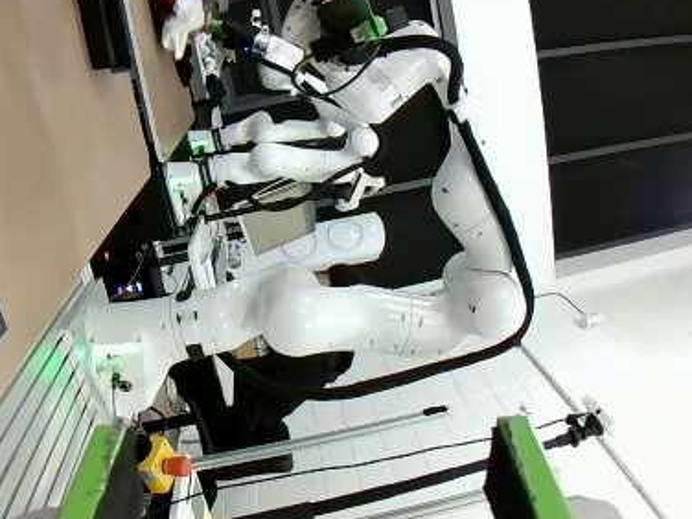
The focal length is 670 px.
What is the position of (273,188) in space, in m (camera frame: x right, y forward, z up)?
(-0.256, 2.342, 0.251)

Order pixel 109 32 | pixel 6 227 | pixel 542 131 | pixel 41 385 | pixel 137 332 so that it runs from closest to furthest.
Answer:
pixel 6 227 → pixel 41 385 → pixel 109 32 → pixel 137 332 → pixel 542 131

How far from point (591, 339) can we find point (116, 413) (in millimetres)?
4387

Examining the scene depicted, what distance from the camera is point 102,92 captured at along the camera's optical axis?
880 millimetres

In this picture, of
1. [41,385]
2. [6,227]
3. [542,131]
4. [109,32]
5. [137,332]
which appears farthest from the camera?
[542,131]

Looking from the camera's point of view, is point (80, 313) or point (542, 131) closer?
point (80, 313)

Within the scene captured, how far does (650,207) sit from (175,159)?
473.8cm

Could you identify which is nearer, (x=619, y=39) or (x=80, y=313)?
(x=80, y=313)

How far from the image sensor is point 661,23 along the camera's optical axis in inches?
200.33

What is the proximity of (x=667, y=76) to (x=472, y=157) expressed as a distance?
5.274 meters

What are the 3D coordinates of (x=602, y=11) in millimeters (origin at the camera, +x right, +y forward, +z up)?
(2146, 5005, 2039)

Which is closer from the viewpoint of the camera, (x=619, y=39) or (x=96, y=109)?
(x=96, y=109)

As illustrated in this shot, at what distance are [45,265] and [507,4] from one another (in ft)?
15.481

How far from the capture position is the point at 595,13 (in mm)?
5003

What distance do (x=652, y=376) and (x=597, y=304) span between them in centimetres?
106.3

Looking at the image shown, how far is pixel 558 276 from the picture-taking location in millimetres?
5677

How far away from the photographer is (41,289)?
1.726ft

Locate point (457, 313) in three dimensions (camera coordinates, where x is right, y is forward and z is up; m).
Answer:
(0.174, 1.032, -0.085)

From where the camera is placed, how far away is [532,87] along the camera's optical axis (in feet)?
15.959

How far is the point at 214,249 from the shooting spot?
2.581 meters

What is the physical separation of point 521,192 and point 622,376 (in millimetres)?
1669

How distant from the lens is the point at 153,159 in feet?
6.344

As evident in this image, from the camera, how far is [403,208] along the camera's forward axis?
5.514 metres
